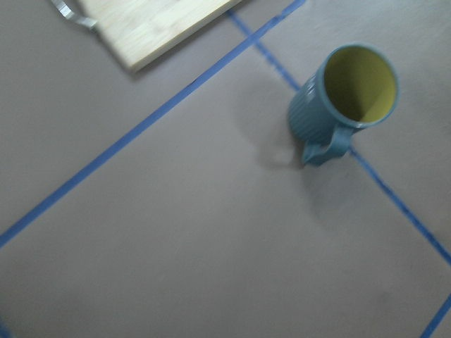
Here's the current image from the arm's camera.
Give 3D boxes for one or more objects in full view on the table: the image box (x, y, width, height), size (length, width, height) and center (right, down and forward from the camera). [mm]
1. blue mug: [288, 44, 111, 121]; [103, 82, 94]; [114, -66, 357] mm

